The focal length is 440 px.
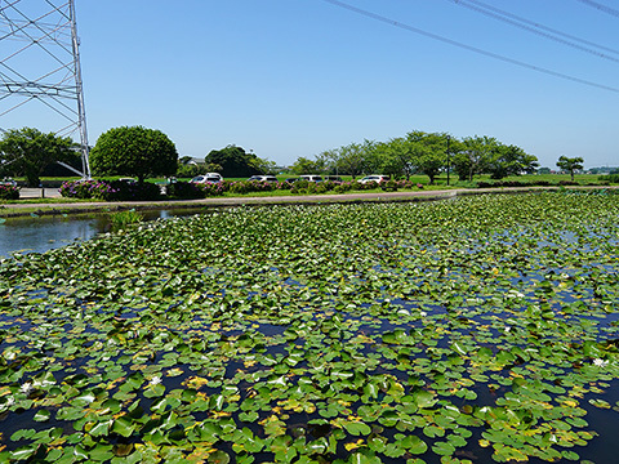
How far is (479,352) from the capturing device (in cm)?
484

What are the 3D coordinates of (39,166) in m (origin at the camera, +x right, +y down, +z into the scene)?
(-30.78, -7.42, 48.91)

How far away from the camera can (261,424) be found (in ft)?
11.6

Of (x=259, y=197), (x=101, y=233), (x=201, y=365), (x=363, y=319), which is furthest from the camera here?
(x=259, y=197)

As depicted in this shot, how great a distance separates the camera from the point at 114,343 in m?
5.00

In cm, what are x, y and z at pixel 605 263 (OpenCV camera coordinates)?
(627, 67, 958)

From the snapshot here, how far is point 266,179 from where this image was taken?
40.4 m

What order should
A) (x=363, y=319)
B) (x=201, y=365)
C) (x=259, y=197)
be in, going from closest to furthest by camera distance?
(x=201, y=365) → (x=363, y=319) → (x=259, y=197)

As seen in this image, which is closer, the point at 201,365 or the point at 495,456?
the point at 495,456

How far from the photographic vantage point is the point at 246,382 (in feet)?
13.9

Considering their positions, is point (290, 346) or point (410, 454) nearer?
point (410, 454)

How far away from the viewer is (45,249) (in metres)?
11.1

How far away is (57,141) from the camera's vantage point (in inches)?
1944

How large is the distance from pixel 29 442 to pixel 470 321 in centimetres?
507

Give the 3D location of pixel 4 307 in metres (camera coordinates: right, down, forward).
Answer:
(-4.39, 1.09, 6.16)

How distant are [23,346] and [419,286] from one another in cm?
579

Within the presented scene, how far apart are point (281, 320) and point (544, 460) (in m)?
3.35

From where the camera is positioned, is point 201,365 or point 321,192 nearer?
point 201,365

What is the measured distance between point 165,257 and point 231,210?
465 inches

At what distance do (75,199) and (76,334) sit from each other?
82.8 feet

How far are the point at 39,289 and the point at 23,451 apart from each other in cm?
507

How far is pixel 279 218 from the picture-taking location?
17.4 metres

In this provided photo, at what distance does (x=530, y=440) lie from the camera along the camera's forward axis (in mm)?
3357
